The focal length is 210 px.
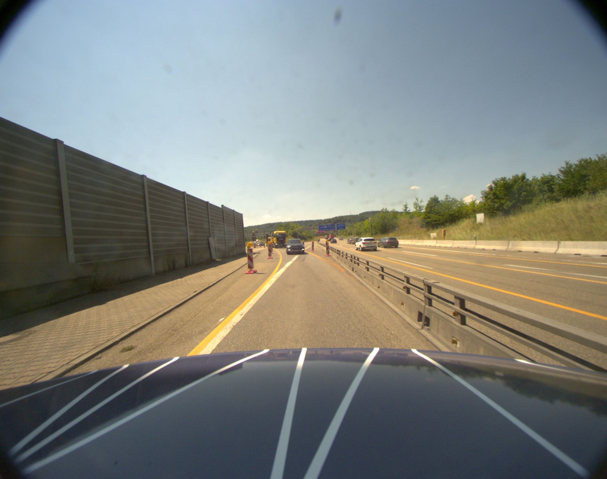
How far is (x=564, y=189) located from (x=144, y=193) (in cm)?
5078

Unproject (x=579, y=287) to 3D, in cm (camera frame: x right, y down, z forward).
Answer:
(811, 134, 628)

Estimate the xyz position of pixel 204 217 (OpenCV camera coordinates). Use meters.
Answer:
(-8.66, -2.09, 18.50)

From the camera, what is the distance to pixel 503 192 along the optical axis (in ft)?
82.2

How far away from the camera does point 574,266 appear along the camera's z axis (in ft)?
33.2

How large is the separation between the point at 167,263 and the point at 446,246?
28286 millimetres

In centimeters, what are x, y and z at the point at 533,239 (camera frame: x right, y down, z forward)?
(1924, -18, 1796)

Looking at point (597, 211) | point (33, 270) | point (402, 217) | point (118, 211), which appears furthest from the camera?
point (402, 217)

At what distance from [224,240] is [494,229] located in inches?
1159

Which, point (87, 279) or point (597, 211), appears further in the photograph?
point (597, 211)

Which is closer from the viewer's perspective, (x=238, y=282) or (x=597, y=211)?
(x=238, y=282)

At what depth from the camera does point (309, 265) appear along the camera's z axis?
45.4 ft

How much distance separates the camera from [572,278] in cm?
753

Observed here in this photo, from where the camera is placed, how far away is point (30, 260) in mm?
6285

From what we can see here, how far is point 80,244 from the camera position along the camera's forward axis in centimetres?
785

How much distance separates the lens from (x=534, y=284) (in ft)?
22.6

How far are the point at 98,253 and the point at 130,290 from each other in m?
2.05

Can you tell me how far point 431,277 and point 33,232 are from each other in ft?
44.4

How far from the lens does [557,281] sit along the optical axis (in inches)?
285

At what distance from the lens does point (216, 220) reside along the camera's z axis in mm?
21263

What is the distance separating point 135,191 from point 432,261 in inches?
686

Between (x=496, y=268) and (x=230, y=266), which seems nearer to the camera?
(x=496, y=268)

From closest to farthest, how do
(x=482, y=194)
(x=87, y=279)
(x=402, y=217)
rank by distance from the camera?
(x=87, y=279)
(x=482, y=194)
(x=402, y=217)
